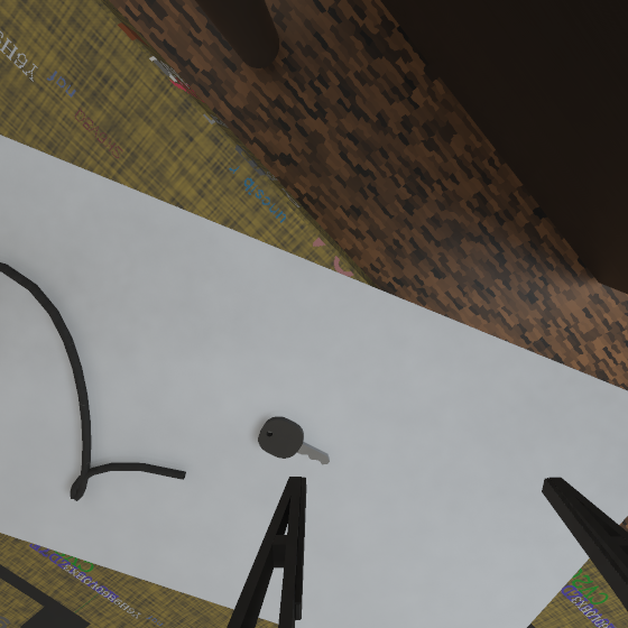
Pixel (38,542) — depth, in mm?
Pixel (38,542) sits about 293 mm away.
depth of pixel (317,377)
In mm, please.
It's 235 mm away.
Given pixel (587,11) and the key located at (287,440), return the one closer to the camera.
The key located at (287,440), by the look of it.
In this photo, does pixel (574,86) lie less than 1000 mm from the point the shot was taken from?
Yep.
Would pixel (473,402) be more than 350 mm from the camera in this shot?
Nope.
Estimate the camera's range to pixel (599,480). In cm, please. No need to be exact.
It's roughly 25 cm from the lens.
